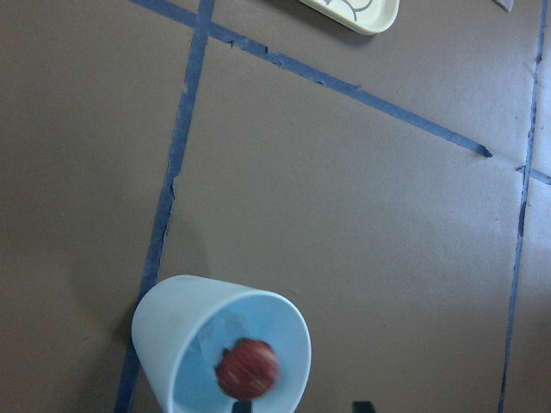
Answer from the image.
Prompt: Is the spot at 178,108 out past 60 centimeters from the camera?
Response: no

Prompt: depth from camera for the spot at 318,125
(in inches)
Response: 12 inches

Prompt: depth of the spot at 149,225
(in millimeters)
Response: 244 millimeters

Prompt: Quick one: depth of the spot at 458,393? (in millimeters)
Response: 390 millimeters

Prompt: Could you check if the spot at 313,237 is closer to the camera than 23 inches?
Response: yes

